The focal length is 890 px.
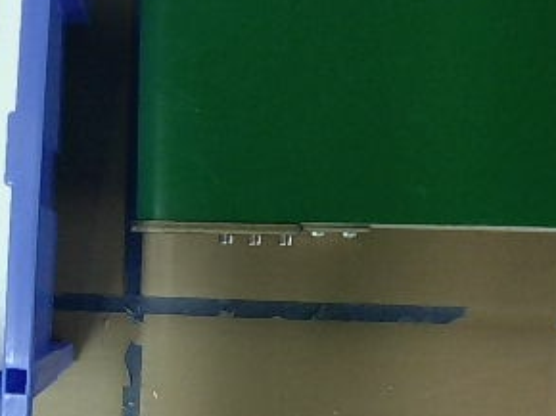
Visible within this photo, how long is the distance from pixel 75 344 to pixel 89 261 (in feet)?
0.154

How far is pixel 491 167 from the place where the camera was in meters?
0.440

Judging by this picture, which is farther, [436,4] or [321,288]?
[321,288]

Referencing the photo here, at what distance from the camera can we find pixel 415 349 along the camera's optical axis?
504 millimetres

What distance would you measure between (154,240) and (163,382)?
0.262ft

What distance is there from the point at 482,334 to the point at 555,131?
12.4 centimetres

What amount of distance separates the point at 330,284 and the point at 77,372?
15.0 centimetres

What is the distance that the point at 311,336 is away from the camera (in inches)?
19.62

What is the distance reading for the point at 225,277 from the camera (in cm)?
49.6

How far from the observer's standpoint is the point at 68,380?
481 millimetres

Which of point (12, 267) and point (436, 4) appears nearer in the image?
point (12, 267)

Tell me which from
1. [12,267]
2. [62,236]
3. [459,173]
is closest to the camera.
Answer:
[12,267]

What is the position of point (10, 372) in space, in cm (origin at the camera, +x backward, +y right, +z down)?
(-34.5, -10.7, 6.6)

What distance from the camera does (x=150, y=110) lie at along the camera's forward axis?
1.407ft

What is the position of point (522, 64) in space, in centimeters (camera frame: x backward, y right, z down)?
(-44.7, 11.3, -6.6)

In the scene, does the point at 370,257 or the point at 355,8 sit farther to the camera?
the point at 370,257

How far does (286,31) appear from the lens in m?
0.436

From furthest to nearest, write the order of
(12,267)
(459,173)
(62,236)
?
(62,236) > (459,173) > (12,267)

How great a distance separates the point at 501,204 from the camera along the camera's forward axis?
1.439 feet

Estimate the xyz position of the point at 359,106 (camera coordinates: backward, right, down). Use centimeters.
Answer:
(-43.6, 3.7, -4.7)

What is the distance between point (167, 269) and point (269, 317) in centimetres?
6.3

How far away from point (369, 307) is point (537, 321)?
0.093 meters

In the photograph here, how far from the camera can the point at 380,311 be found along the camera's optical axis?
504 mm
